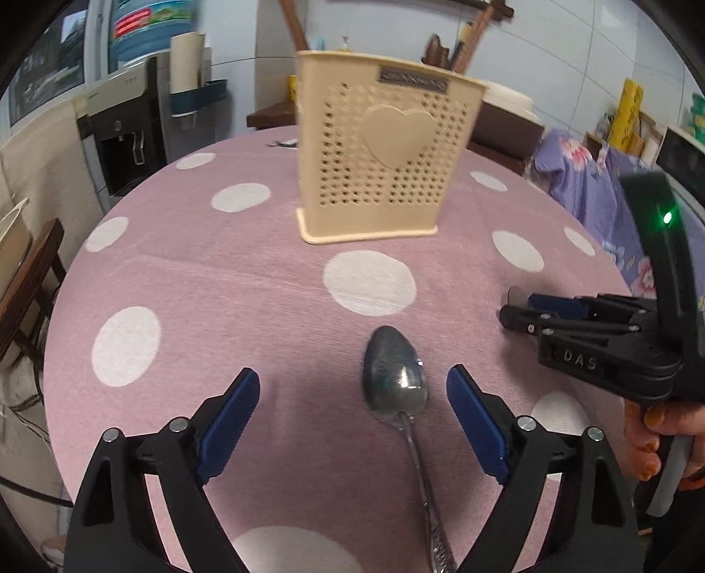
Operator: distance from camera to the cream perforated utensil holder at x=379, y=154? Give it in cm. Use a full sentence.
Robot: The range from the camera to the cream perforated utensil holder at x=379, y=154 is 17.2 cm.
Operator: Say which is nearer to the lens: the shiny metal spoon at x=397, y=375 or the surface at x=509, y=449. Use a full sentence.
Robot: Out of the shiny metal spoon at x=397, y=375 and the surface at x=509, y=449, closest to the camera is the surface at x=509, y=449.
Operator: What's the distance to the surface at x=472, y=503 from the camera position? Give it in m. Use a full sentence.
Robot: From the viewpoint of this photo, the surface at x=472, y=503 is 0.102 m away.
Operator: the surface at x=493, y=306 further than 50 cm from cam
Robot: no
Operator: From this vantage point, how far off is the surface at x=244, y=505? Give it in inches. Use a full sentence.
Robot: The surface at x=244, y=505 is at a depth of 3.7 in.
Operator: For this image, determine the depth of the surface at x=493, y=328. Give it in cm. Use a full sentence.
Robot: In this image, the depth of the surface at x=493, y=328 is roughly 18.3 cm.
